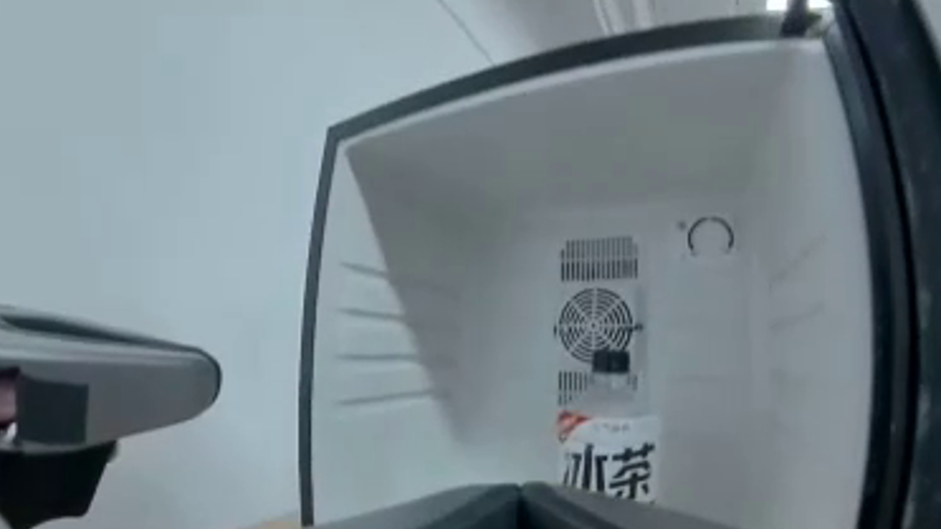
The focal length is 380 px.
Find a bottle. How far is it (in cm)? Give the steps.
Location: (603, 431)
Edges: (557, 426), (658, 426)
Span in the image = 658 - 557 = 101 px
Actual span: about 7.5 cm
Depth = focal length * actual span / span in the image = 380 * 7.5 / 101 = 28.2 cm
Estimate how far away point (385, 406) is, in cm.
35.9
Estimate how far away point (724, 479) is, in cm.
32.7
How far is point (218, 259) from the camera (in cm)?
55.0
